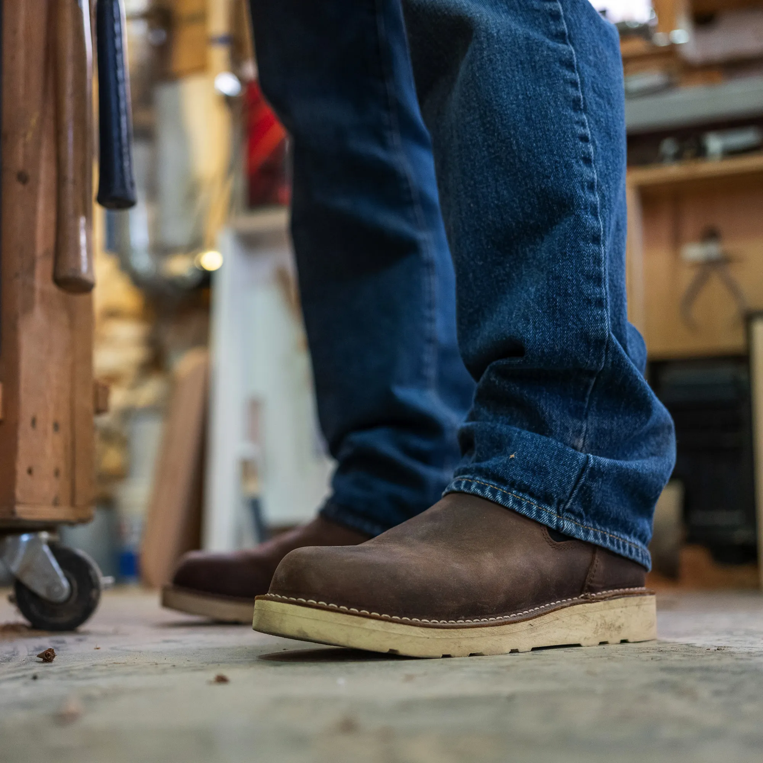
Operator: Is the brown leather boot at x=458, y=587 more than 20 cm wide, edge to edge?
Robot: no
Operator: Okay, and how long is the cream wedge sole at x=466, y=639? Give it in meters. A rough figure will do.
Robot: about 0.27 m
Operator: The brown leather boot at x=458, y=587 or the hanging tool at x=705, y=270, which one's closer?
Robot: the brown leather boot
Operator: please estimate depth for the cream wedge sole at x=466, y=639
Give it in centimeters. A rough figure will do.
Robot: about 94 cm
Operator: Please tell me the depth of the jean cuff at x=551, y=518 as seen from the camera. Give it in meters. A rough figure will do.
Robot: about 0.99 m
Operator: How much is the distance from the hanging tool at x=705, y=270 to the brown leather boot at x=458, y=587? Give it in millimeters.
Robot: about 1979 mm
